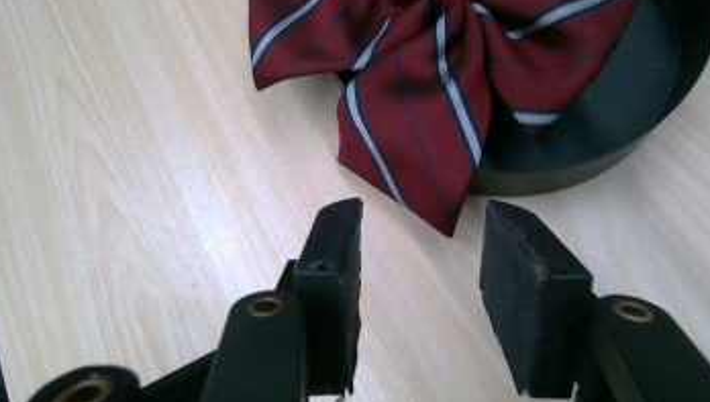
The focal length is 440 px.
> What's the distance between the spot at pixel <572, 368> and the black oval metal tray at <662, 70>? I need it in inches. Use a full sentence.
The distance from the spot at pixel <572, 368> to the black oval metal tray at <662, 70> is 6.8 in.
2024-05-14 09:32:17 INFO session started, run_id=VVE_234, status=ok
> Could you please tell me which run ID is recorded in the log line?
The run ID recorded is VVE_234.
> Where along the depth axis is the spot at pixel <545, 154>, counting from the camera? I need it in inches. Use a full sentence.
The distance from the camera to the spot at pixel <545, 154> is 7.3 in.
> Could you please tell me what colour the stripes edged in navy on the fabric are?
The stripes are light grey.
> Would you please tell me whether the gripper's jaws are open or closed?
They are open.
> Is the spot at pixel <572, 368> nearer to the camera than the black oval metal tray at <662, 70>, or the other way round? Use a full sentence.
The black oval metal tray at <662, 70> and the spot at pixel <572, 368> differ in depth, and the closer of them is the spot at pixel <572, 368>.
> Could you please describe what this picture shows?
A dark red striped fabric bow hangs over the edge of a black, round-sided container on a light wooden surface, with two black gripper fingers in the foreground.
